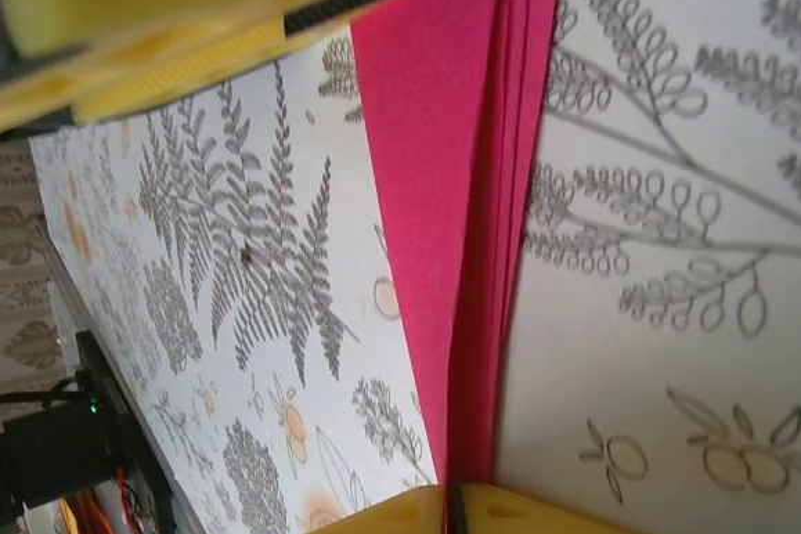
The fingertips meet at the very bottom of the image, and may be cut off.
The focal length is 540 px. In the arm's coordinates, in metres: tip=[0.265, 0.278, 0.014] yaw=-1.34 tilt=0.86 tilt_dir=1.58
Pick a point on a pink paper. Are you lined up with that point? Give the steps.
Pink paper: at (419, 46)
Going straight down, the gripper lands at: (474, 496)
Offset right in the picture: about -0.007 m
Offset up in the picture: about 0.075 m
Picture right, in the arm's axes = (cos(yaw), sin(yaw)) = (cos(-1.34), sin(-1.34)) = (0.229, -0.973)
Picture up, in the arm's axes = (-sin(yaw), cos(yaw)) = (0.973, 0.229)
Move = offset right * picture right + offset up * picture up = -0.007 * (0.229, -0.973) + 0.075 * (0.973, 0.229) = (0.071, 0.024) m
Target = tip + move = (0.265, 0.278) + (0.071, 0.024) = (0.336, 0.302) m
Distance to move = sqrt(0.071^2 + 0.024^2) = 0.075 m
Lined up (within 0.02 m)? 0.075 >= 0.02, so no
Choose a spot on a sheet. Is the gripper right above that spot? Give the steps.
Sheet: at (696, 379)
Going straight down, the gripper lands at: (474, 496)
Offset right in the picture: about 0.036 m
Offset up in the picture: about 0.035 m
Picture right, in the arm's axes = (cos(yaw), sin(yaw)) = (cos(-1.34), sin(-1.34)) = (0.229, -0.973)
Picture up, in the arm's axes = (-sin(yaw), cos(yaw)) = (0.973, 0.229)
Move = offset right * picture right + offset up * picture up = 0.036 * (0.229, -0.973) + 0.035 * (0.973, 0.229) = (0.042, -0.027) m
Target = tip + move = (0.265, 0.278) + (0.042, -0.027) = (0.307, 0.251) m
Distance to move = sqrt(0.042^2 + (-0.027)^2) = 0.050 m
Lined up (within 0.02 m)? 0.050 >= 0.02, so no
